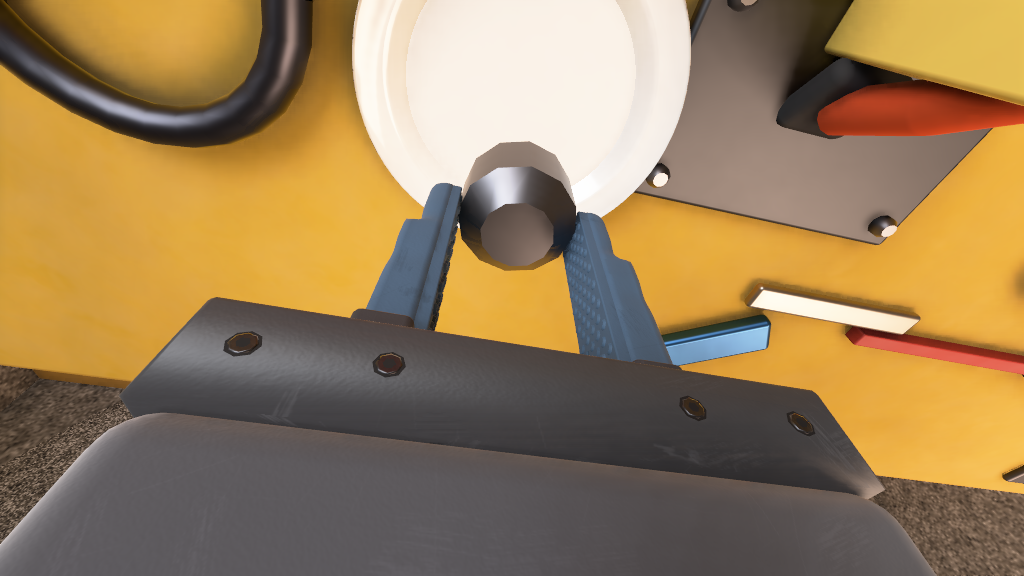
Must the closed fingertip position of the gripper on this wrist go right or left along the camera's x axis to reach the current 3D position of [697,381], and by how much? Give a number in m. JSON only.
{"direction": "right", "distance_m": 0.033}

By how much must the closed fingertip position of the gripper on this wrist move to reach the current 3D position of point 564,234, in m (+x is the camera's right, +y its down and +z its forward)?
(0.018, 0.006, -0.010)

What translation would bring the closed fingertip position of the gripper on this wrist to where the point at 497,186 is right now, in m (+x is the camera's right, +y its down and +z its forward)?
(-0.006, -0.008, -0.021)

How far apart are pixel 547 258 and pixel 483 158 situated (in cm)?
4.5

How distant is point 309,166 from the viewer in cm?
28.5

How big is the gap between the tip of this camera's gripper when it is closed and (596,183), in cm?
14.9

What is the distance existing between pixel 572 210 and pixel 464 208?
0.125 ft

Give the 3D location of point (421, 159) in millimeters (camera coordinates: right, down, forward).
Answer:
(-62, -89, 270)

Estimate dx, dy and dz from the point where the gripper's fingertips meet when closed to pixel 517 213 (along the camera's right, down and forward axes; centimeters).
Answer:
(0.1, 0.1, -2.0)

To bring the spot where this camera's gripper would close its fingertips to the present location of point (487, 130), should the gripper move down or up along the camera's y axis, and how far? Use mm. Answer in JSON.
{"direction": "up", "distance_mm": 80}

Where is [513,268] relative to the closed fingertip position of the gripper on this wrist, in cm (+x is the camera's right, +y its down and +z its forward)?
(-0.1, 1.8, 0.0)

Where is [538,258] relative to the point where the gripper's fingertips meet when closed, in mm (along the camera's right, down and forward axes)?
(8, 15, -8)

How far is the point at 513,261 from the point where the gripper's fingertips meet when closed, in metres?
0.018

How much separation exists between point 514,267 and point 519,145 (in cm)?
4.6

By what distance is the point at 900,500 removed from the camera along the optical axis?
2.110m

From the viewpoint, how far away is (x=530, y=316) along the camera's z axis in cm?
37.8

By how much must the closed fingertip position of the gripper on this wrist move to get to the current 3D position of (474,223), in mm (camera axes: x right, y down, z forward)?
(-14, 3, -14)

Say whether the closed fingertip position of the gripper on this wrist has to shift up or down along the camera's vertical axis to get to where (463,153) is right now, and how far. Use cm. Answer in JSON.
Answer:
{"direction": "up", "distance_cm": 6.8}

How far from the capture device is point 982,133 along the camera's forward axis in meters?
0.256

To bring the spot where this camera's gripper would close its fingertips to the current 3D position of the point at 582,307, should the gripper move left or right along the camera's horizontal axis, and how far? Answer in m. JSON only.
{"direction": "right", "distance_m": 0.020}
